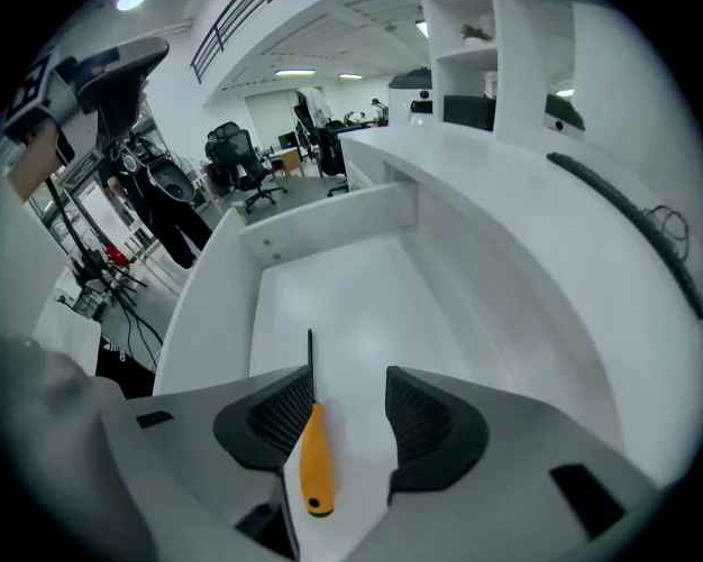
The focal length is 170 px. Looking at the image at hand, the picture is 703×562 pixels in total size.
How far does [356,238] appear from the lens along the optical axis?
264 millimetres

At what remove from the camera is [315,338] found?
17.7 cm

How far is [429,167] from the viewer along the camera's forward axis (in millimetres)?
142

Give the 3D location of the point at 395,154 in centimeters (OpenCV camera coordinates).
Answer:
(5.6, -16.0, 18.0)

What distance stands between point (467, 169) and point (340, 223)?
0.176 metres

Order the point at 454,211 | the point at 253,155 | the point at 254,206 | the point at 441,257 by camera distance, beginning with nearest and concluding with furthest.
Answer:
the point at 454,211 → the point at 441,257 → the point at 253,155 → the point at 254,206

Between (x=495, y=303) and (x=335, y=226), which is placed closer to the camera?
(x=495, y=303)

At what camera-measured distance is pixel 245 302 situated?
0.200 m

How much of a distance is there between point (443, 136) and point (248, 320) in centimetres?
50.4

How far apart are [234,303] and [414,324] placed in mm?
208

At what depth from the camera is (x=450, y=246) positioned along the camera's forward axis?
191 mm

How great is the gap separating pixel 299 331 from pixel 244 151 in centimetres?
230.5

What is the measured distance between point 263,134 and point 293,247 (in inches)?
223.91

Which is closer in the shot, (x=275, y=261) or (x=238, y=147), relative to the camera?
(x=275, y=261)

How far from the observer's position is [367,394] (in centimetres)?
13.6

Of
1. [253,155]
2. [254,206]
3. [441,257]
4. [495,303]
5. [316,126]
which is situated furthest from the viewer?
[254,206]

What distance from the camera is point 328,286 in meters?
0.217

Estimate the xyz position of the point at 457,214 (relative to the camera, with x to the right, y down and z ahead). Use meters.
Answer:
(0.118, -0.074, 0.163)

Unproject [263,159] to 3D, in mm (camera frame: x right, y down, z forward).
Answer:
(-1123, -1553, 1742)

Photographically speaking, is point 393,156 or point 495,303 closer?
point 495,303

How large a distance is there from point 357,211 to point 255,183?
7.312 feet

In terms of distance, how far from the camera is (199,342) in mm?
111

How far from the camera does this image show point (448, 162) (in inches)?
6.07
